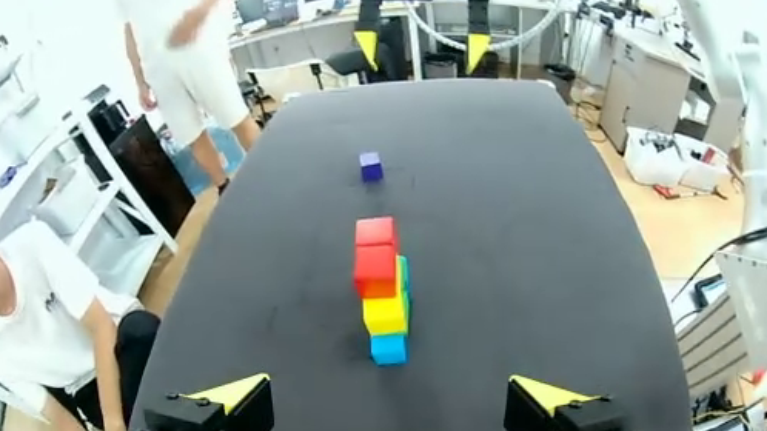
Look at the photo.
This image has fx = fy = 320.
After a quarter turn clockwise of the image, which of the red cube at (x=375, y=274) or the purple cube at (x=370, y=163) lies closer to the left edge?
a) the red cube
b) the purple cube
a
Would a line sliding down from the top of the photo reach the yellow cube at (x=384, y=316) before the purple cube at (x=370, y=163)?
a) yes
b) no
b
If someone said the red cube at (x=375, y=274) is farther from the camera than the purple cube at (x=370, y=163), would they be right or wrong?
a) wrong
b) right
a
